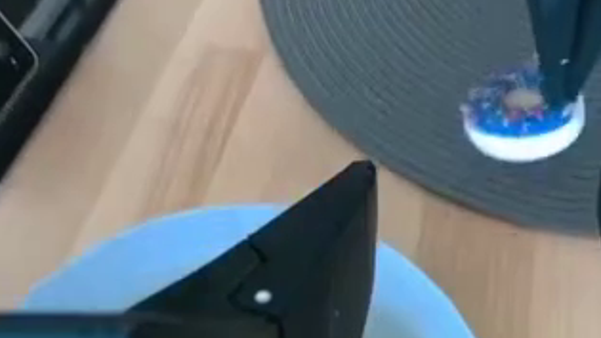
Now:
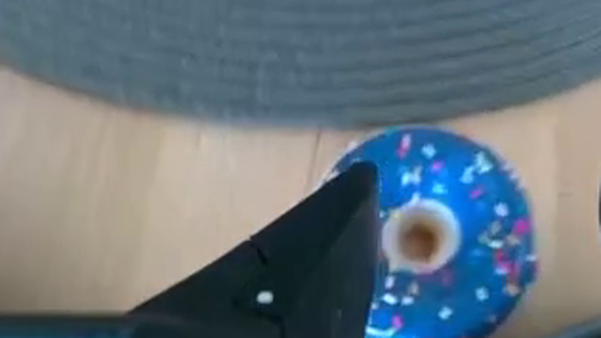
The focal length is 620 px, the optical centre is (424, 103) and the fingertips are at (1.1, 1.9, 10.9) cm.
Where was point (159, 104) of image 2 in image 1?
[530, 221]
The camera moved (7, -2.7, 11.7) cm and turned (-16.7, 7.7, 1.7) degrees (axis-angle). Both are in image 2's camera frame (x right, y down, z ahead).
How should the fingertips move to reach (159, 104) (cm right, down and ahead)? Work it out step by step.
Same point in image 1: (530, 221)
Lens distortion: small
With the camera's turn undone = (530, 221) rotated by (16.7, -7.7, -1.7) degrees = (445, 36)
Shift in x = 445 − 159 = 286 px
Pixels from centre = 445 − 424 = 21 px
Depth = (focal length × move right − pixels from centre × move ahead) ÷ shift = (620 × 7 − 21 × 11.7) ÷ 286 = (4340 − 245.7) ÷ 286 = 4094.3 ÷ 286 = 14.3 cm
Right of the camera = (x − centre x) × depth ÷ focal length = (159 − 424) × 14.3 ÷ 620 = -6.1 cm
Down from the camera = (y − centre y) × depth ÷ focal length = (104 − 103) × 14.3 ÷ 620 = 0.0 cm
Offset = (right, down, depth) − fingertips = (-6.1, 0.0, 14.3) − (1.1, 1.9, 10.9) = (-7.2, -1.9, 3.4) cm
Would closing now pinch that exact spot? no
